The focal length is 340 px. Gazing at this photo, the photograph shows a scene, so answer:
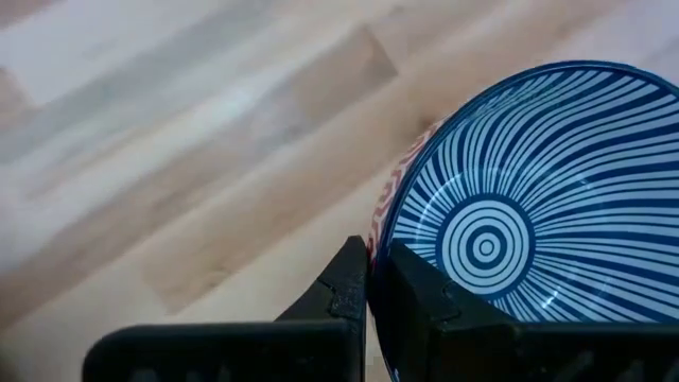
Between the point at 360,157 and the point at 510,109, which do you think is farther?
the point at 360,157

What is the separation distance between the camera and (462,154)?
0.412ft

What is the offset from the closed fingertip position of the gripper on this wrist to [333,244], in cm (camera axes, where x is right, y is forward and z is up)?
(-1.6, 10.2, -1.2)

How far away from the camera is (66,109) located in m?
0.19

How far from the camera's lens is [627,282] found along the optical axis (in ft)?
0.43

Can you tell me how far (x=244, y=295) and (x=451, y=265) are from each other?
12.5cm

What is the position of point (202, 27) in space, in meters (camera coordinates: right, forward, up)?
(-0.082, 0.199, 0.098)

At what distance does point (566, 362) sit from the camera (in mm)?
36

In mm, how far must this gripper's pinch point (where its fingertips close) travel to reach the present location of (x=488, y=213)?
55

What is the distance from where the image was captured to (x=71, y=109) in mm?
186

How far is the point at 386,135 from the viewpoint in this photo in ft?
0.72

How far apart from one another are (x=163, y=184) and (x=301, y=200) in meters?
0.08

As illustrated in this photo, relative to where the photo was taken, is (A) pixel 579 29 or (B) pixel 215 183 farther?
(A) pixel 579 29

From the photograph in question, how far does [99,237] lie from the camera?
0.617 ft

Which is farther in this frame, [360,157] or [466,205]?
[360,157]

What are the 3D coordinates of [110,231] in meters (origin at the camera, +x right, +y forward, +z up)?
(-0.129, 0.189, -0.021)

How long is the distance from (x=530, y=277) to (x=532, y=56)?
173 mm

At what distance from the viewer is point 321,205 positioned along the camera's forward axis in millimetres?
211

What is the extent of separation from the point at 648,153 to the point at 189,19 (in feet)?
0.76

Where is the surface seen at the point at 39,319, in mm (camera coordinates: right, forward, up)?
(-163, 182, -67)

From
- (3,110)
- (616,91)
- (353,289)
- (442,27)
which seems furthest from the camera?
(442,27)

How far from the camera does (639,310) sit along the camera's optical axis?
0.13 m

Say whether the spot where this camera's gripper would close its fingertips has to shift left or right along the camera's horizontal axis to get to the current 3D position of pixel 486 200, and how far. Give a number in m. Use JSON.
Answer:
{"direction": "right", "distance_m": 0.046}

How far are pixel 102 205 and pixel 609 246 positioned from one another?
0.802 feet

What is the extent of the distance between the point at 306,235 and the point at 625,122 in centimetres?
15.9

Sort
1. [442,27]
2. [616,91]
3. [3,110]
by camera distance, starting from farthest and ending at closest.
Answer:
[442,27]
[3,110]
[616,91]

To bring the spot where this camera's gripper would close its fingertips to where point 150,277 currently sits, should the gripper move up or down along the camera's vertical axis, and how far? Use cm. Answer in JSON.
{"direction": "down", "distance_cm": 2.8}
